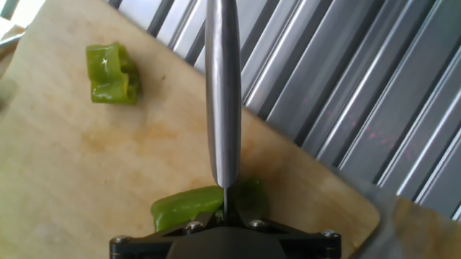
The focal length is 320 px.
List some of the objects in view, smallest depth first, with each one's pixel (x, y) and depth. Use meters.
1. green pepper piece: [179, 208], 0.226 m
2. green pepper piece: [250, 195], 0.246 m
3. green pepper piece: [114, 78], 0.247 m
4. wooden cutting board: [76, 175], 0.277 m

